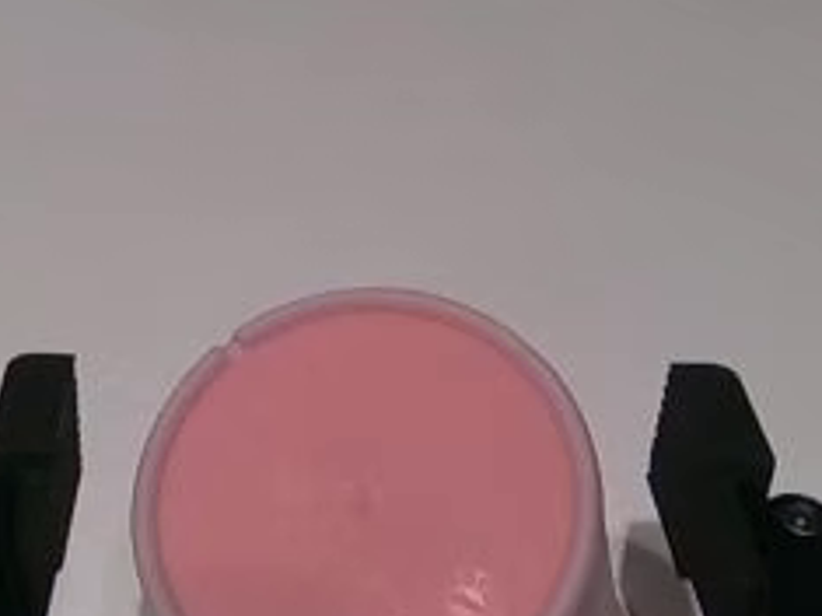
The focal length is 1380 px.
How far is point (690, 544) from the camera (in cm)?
16.4
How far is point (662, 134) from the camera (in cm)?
27.2
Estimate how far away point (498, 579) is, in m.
0.149
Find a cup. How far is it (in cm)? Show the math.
Pixel: (365, 488)
Edges: (138, 477), (603, 497)
Size in pixels = √((603 - 138)² + (497 - 477)²) = 465 px
Physical size ≈ 5.3 cm
Distance from the camera = focal length · physical size / size in pixels = 1380 · 5.3 / 465 = 15.7 cm
